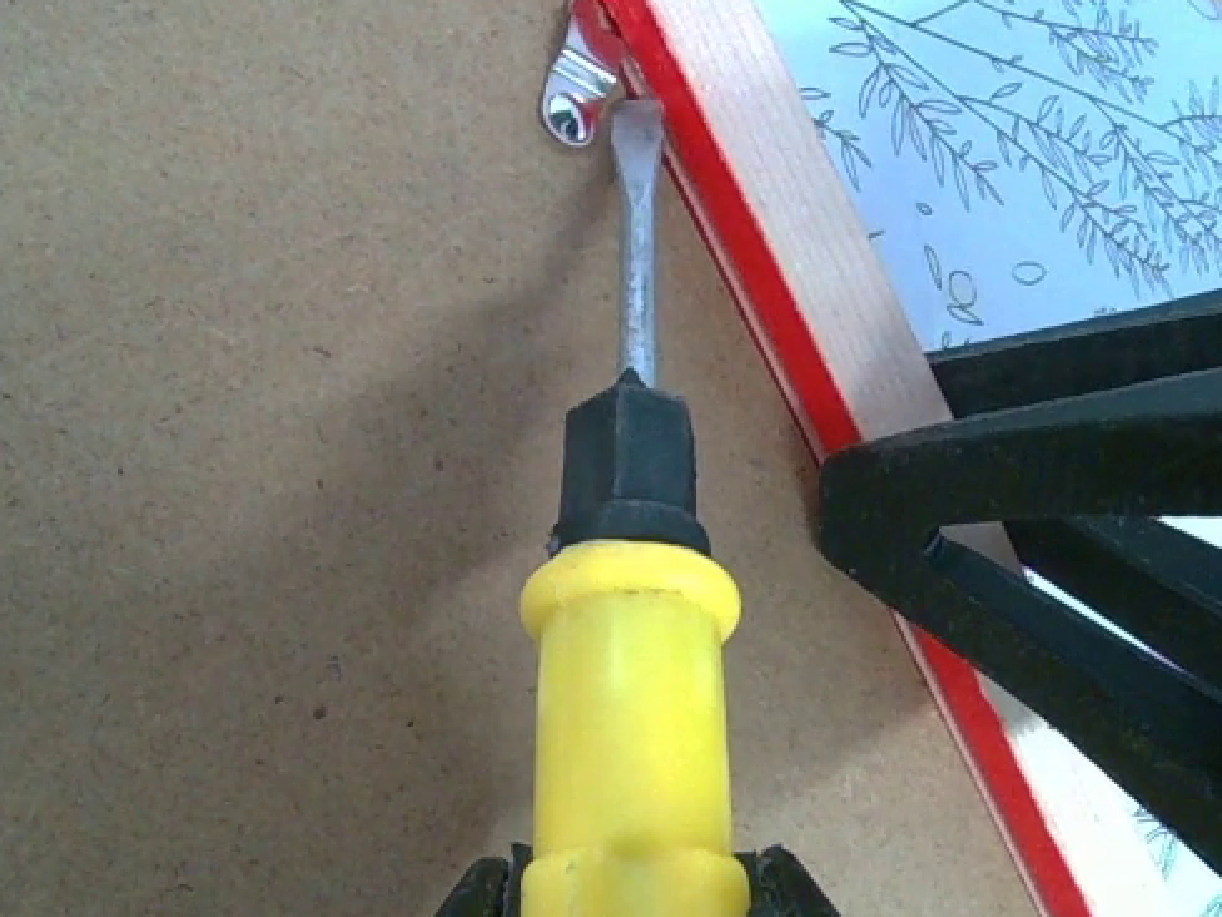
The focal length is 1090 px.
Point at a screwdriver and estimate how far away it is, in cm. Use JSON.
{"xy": [632, 900], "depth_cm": 7.7}
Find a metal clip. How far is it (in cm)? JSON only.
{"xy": [579, 91], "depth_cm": 13.0}
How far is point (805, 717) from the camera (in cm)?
13.9
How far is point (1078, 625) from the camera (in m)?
0.12
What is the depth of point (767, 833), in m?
0.13
